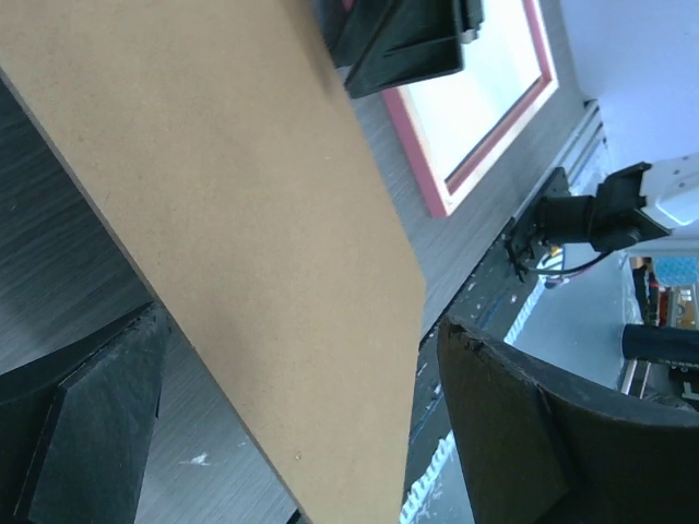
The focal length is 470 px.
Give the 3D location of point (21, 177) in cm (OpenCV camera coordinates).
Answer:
(-17.1, -4.4, 23.3)

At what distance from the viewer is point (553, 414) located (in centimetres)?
8.1

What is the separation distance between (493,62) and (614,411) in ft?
1.88

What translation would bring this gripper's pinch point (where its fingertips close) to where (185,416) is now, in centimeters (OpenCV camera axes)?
(-9.3, 8.2, 15.0)

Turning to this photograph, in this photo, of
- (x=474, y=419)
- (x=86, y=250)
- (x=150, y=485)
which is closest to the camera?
(x=474, y=419)

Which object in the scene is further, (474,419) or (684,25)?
(684,25)

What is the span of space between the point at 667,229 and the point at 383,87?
1.322 feet

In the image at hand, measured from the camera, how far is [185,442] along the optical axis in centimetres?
29.9

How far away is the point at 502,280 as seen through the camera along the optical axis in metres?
0.60

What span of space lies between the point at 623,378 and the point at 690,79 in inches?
20.96

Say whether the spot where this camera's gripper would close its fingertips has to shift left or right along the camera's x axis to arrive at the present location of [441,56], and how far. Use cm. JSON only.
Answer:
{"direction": "right", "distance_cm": 7.6}

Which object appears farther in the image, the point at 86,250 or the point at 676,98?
the point at 676,98

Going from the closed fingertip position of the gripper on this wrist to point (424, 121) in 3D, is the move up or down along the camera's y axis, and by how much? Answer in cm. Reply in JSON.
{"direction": "up", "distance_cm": 15.8}

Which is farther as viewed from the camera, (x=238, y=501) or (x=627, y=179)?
(x=627, y=179)

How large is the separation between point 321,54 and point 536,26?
40.5 cm

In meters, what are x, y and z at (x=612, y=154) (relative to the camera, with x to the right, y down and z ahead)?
(0.472, -0.194, 0.879)

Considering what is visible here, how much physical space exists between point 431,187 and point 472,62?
6.92 inches

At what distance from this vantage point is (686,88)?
2.482ft

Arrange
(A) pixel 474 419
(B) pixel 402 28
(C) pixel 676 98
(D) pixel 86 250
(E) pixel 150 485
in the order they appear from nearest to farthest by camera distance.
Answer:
1. (A) pixel 474 419
2. (D) pixel 86 250
3. (E) pixel 150 485
4. (B) pixel 402 28
5. (C) pixel 676 98

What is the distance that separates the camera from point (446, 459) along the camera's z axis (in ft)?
1.66

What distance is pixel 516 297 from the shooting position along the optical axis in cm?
61.8

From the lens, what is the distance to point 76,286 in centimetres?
25.3

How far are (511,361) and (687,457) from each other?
0.164 feet

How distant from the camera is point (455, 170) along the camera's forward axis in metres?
0.51

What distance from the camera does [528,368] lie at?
100mm

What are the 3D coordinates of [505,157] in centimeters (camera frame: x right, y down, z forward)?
(19.4, -13.1, 60.4)

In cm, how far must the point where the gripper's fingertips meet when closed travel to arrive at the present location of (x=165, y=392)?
18.5
